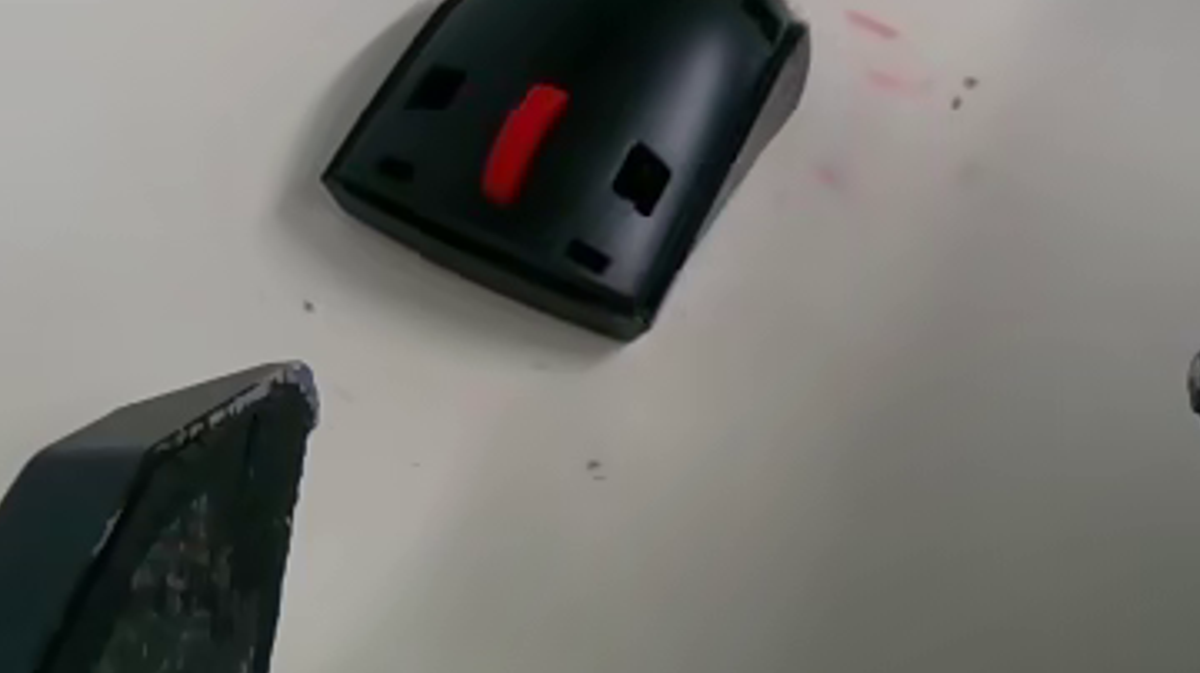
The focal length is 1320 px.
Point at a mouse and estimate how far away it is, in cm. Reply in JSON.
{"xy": [578, 111], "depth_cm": 20.2}
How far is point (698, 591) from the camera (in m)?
0.18
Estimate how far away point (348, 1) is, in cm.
25.1
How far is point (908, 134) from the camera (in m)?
0.26
